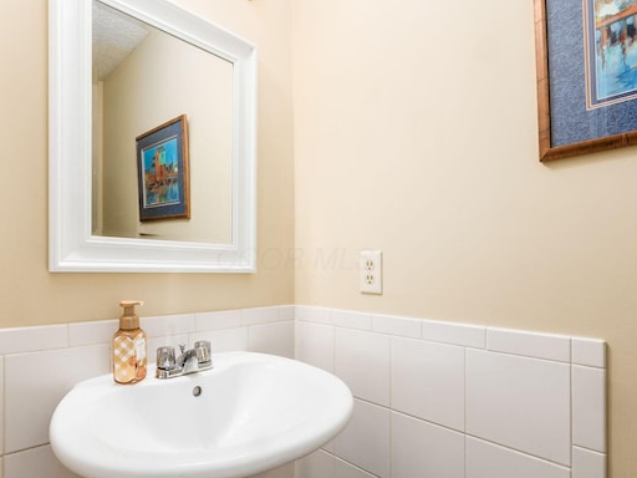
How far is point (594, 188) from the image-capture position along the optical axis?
2.24ft

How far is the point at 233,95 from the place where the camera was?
1.10m

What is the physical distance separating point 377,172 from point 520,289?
17.8 inches

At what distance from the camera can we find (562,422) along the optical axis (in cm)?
68

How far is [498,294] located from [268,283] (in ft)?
2.12

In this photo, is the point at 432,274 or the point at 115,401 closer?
the point at 115,401

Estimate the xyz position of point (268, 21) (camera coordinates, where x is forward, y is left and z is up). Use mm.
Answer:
(1204, 169, 701)

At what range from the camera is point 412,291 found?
0.92m

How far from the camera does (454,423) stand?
815mm

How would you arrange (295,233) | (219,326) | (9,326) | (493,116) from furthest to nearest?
1. (295,233)
2. (219,326)
3. (493,116)
4. (9,326)

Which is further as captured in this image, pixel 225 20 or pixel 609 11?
pixel 225 20

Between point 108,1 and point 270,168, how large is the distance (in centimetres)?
58

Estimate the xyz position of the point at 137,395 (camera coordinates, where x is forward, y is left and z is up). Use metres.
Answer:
(0.72, 0.39, -0.33)

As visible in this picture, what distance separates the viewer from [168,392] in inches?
30.2

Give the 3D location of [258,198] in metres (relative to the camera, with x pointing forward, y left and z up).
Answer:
(1.14, 0.19, 0.13)

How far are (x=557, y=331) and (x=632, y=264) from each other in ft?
0.54

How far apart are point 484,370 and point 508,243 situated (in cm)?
27

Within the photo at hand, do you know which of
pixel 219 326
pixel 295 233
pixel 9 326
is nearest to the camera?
pixel 9 326

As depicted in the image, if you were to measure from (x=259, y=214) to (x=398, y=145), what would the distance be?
18.2 inches

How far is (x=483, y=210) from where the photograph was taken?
814 millimetres

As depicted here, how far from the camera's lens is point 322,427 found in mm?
567

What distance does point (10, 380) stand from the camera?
25.6 inches
